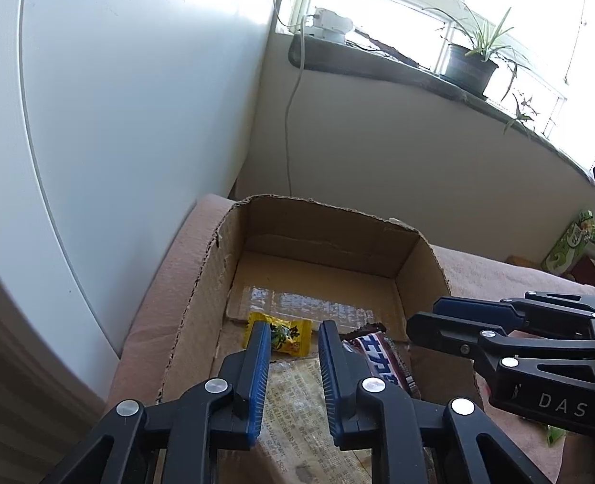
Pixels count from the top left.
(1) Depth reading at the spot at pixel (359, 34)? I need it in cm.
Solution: About 88.3 cm.
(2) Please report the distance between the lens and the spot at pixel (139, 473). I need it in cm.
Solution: The camera is 4.7 cm from the spot at pixel (139, 473).
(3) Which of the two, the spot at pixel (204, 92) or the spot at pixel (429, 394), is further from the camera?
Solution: The spot at pixel (204, 92), by depth.
